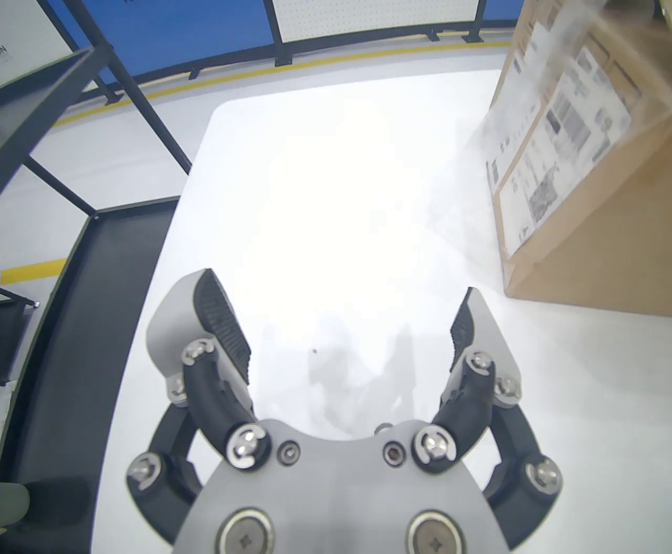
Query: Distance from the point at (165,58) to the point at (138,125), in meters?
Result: Best guess: 0.675 m.
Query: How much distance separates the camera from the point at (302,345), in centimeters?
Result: Estimated at 21.2 cm.
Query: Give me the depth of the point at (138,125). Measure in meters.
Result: It's about 1.596 m away.
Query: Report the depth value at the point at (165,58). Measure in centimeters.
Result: Approximately 177.4 cm.
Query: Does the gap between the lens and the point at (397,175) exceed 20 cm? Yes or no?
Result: Yes.
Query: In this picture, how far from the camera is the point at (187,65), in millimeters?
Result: Looks like 1834 mm.
